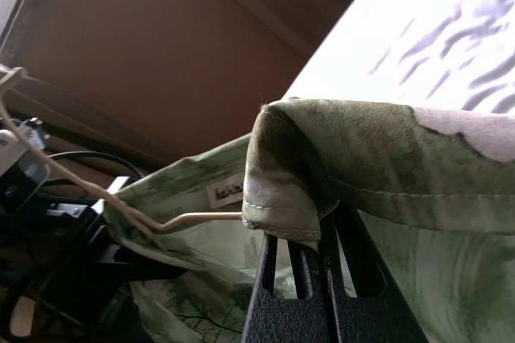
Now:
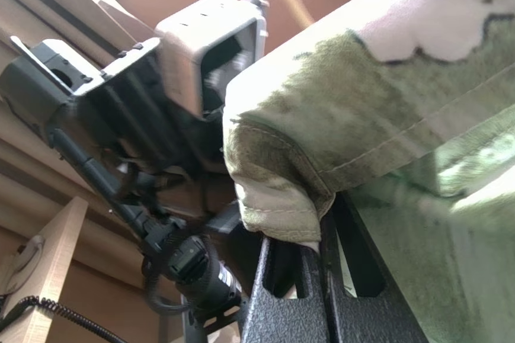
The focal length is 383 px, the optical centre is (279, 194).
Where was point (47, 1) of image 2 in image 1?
out of view
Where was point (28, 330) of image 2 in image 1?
out of view
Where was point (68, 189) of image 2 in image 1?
hidden
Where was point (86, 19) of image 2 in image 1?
out of view
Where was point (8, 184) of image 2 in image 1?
out of view
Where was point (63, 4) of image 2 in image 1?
out of view
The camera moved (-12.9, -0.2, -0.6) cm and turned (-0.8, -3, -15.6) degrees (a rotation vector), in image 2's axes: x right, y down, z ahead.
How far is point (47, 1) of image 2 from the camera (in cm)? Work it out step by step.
In image 1: out of view, so can't triangulate
Estimated depth ≈ 119.3 cm
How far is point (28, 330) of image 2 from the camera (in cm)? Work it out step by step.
In image 1: out of view, so can't triangulate
Estimated depth ≈ 98.3 cm
